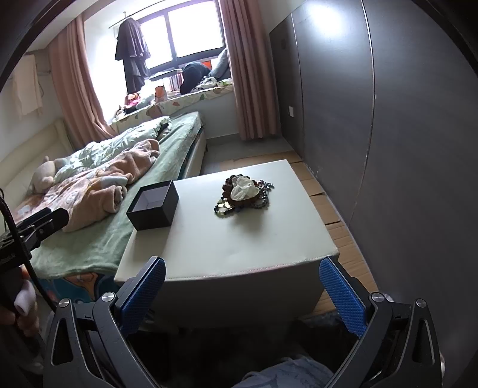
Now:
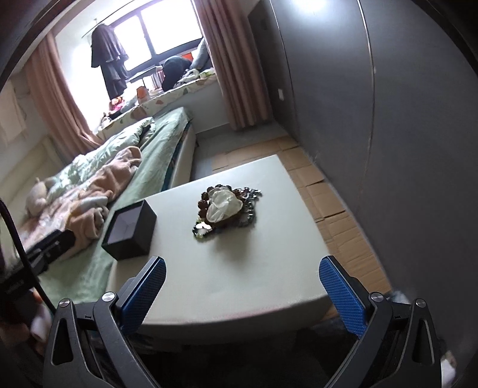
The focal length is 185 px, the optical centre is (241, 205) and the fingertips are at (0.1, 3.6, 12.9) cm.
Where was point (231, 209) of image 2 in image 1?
[250, 192]
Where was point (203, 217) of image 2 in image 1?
[226, 197]
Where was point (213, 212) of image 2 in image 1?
[237, 192]
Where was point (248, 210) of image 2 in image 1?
[262, 197]
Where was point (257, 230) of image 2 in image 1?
[270, 212]
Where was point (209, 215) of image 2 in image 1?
[233, 195]
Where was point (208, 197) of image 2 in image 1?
[231, 182]
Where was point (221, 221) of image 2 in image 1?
[241, 200]
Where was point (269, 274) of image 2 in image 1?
[280, 242]
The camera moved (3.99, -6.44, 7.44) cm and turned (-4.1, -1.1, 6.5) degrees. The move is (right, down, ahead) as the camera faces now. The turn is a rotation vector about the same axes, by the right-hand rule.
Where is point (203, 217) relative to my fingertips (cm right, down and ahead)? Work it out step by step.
Match in image 1: (226, 197)
Lens distortion: small
Corrected for the turn = (226, 197) rotated by (4.1, 1.1, -6.5) degrees = (228, 185)
Parallax in y = 185 - 217 = -32 px
Pixels from centre = 185 - 205 = -20 px
Depth = (focal length * move down - pixels from centre * move ahead) / parallax = (185 * (-6.44) - (-20) * 7.44) / (-32) = (-1191.4 - (-148.8)) / (-32) = -1042.6 / (-32) = 32.6 cm
Right of the camera = (x - centre x) * depth / focal length = (203 - 241) * 32.6 / 185 = -6.7 cm
Down from the camera = (y - centre y) * depth / focal length = (217 - 205) * 32.6 / 185 = 2.1 cm
Offset = (right, down, depth) - fingertips = (-6.7, 2.1, 32.6) - (0.1, 3.6, 12.9) = (-6.8, -1.5, 19.7) cm
Is that point where the fingertips would close? no
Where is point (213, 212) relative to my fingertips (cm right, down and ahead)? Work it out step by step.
Match in image 1: (237, 192)
Lens distortion: small
Corrected for the turn = (237, 192) rotated by (4.1, 1.1, -6.5) degrees = (238, 179)
Parallax in y = 179 - 212 = -33 px
Pixels from centre = 179 - 205 = -26 px
Depth = (focal length * move down - pixels from centre * move ahead) / parallax = (185 * (-6.44) - (-26) * 7.44) / (-33) = (-1191.4 - (-193.44)) / (-33) = -997.96 / (-33) = 30.2 cm
Right of the camera = (x - centre x) * depth / focal length = (213 - 241) * 30.2 / 185 = -4.6 cm
Down from the camera = (y - centre y) * depth / focal length = (212 - 205) * 30.2 / 185 = 1.1 cm
Offset = (right, down, depth) - fingertips = (-4.6, 1.1, 30.2) - (0.1, 3.6, 12.9) = (-4.7, -2.5, 17.3) cm
Is that point where the fingertips would close? no
